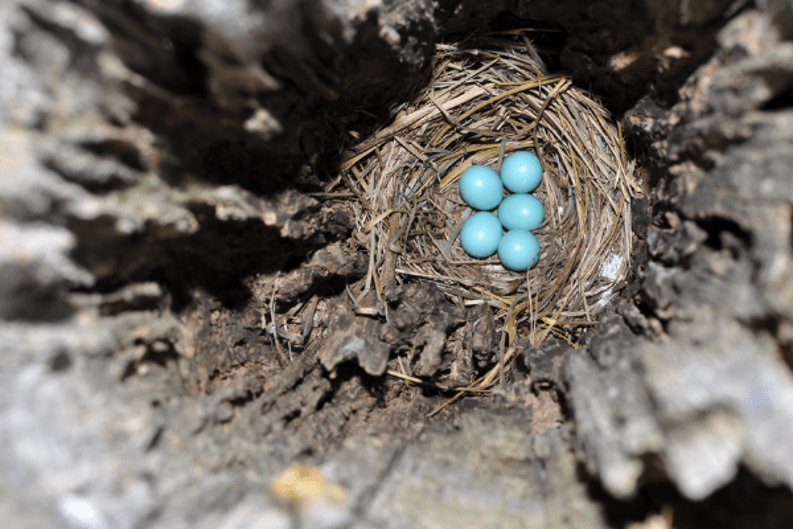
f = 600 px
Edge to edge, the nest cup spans 118 mm.
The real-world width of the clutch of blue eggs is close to 36 mm.
